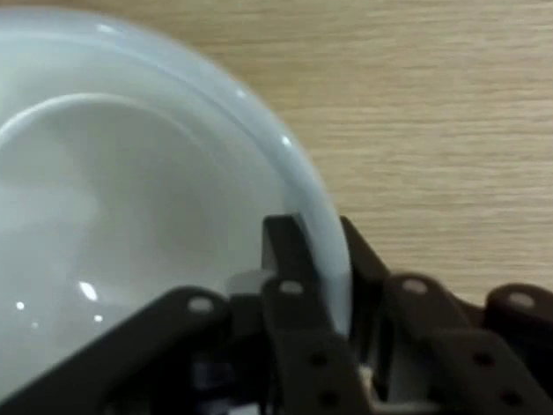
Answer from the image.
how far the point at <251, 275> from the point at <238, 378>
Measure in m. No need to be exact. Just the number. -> 0.07
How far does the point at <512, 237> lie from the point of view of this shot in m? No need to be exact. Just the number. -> 0.21
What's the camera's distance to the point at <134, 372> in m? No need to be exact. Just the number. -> 0.10
